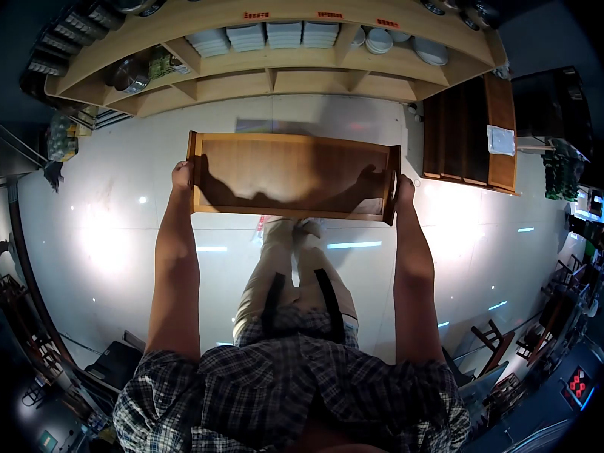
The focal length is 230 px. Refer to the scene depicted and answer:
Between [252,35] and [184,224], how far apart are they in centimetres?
77.4

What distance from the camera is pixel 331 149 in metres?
0.668

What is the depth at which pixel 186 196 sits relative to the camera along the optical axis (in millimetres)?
478

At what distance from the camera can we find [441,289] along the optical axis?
66.67 inches

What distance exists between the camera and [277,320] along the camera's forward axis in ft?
1.506

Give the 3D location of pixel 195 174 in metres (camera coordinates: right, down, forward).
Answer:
(-0.327, -0.160, 0.644)

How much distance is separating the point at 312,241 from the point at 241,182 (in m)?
0.661

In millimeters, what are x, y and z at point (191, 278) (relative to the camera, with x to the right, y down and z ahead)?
(-179, 86, 340)

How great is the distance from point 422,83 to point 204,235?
164.5cm

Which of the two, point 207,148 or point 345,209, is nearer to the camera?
point 207,148

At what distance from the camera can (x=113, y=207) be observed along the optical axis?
129.3 centimetres

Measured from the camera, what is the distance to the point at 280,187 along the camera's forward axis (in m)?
0.690

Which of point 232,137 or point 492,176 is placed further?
point 492,176

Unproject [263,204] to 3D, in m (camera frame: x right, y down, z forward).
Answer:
(-0.120, -0.067, 0.704)

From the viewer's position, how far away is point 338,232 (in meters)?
1.400

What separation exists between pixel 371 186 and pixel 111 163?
5.790 feet

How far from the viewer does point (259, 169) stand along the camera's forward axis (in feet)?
2.191

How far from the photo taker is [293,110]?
4.025ft

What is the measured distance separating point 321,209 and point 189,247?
1.469 feet

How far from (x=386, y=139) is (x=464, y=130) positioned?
0.523 m
